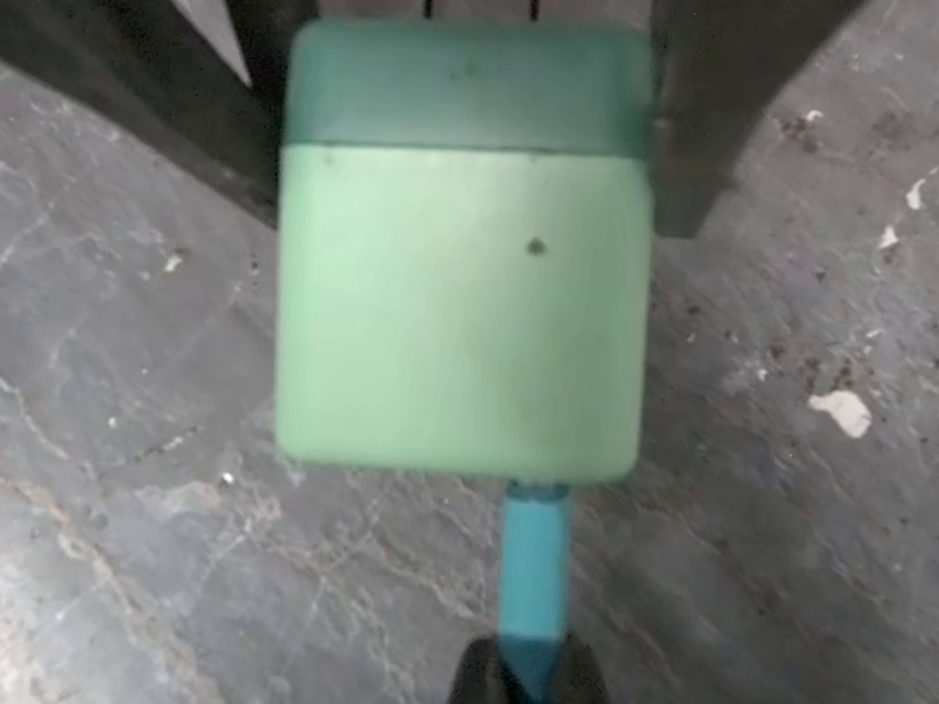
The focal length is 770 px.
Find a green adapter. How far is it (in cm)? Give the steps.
Position in the image: (465, 178)
Edges: (280, 244), (649, 257)
Span in pixels = √((649 − 280)² + (257 − 244)²) = 369 px
Physical span ≈ 3.8 cm
Distance = focal length × physical span ÷ span in pixels = 770 × 3.8 ÷ 369 = 7.9 cm
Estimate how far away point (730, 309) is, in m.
0.155
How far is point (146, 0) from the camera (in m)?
0.065
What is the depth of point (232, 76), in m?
0.077
